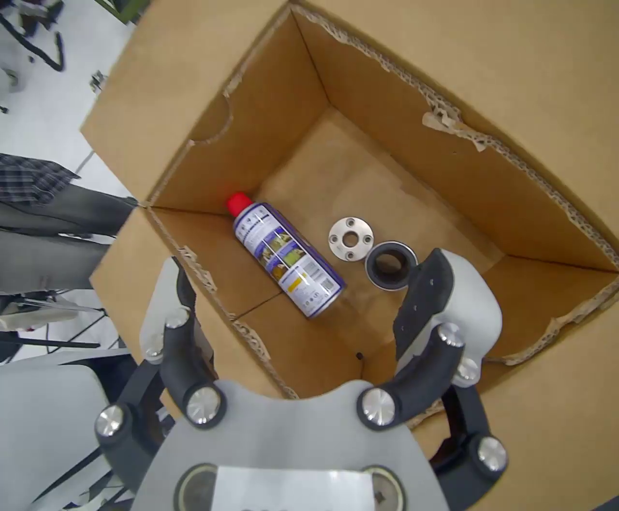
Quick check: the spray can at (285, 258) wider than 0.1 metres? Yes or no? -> No
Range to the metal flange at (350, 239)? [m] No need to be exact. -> It's roughly 0.30 metres from the lens.
